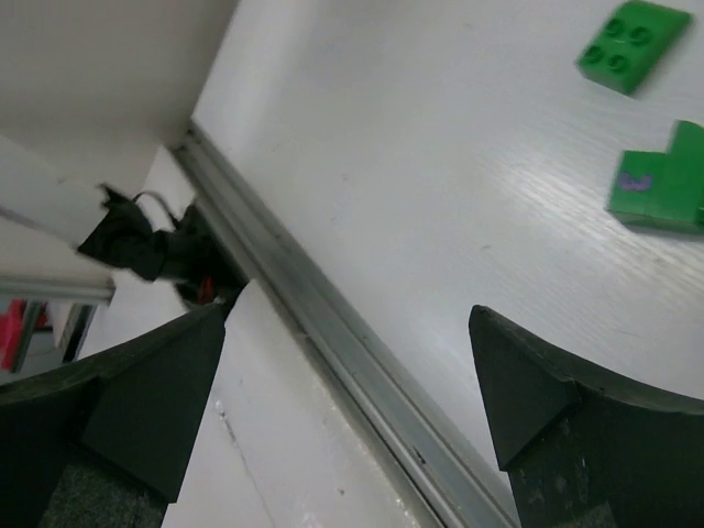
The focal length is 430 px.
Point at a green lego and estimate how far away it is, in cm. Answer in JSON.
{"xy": [639, 32], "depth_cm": 23.0}
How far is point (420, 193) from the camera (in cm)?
34.0
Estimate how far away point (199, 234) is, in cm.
55.5
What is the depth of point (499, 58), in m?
0.31
